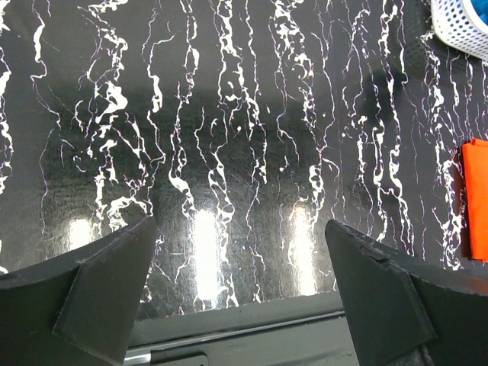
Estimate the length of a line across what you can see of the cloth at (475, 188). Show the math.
Real size ≈ 24.3 cm
Edges: (475, 139), (475, 258)
Size in the image = 258 − 139 = 119 px
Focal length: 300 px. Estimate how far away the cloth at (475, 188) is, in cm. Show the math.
Depth = focal length × real size ÷ size in the image = 300 × 24.3 ÷ 119 = 61.3 cm
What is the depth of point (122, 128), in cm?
39.0
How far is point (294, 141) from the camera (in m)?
0.48
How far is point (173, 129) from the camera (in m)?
0.41
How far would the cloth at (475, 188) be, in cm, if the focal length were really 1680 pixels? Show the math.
Depth = focal length × real size ÷ size in the image = 1680 × 24.3 ÷ 119 = 343.1 cm
